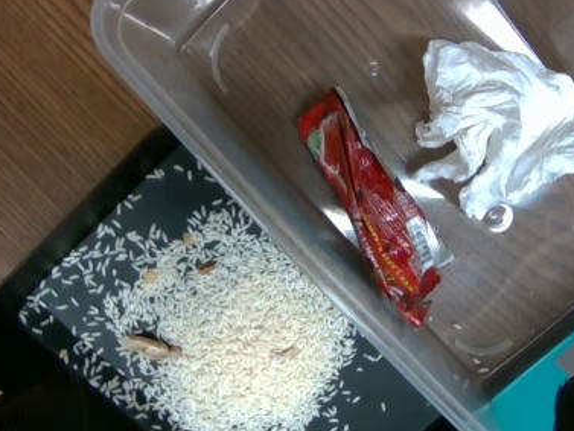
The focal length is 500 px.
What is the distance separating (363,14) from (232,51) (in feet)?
0.26

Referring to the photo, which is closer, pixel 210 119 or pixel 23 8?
pixel 210 119

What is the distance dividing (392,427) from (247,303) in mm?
133

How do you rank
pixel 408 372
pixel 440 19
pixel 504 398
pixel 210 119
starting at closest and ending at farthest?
pixel 408 372 < pixel 210 119 < pixel 440 19 < pixel 504 398

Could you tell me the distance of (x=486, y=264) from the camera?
1.025 feet

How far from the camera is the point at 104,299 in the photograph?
0.32 metres

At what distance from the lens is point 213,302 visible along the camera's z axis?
0.32 metres

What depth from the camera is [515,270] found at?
1.027ft

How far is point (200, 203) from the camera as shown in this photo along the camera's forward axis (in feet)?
1.01

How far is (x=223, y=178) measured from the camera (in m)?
0.21

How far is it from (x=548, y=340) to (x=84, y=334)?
11.98 inches

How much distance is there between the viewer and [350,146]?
0.899 feet

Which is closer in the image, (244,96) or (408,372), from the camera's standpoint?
(408,372)

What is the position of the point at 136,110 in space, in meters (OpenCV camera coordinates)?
(-0.088, -0.062, 0.300)

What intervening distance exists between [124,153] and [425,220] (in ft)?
0.61

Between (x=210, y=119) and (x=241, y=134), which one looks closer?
(x=210, y=119)

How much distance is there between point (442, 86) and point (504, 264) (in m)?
0.14

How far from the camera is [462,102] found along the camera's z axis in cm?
23.6

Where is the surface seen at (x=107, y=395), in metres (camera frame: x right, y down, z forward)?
(-0.117, 0.118, 0.332)

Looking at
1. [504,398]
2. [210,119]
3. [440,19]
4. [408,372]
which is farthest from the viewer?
[504,398]

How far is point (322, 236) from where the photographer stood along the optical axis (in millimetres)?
283

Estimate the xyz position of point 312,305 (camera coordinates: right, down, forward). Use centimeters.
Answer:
(1.7, 5.8, 31.8)

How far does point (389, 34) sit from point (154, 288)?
21.1 centimetres
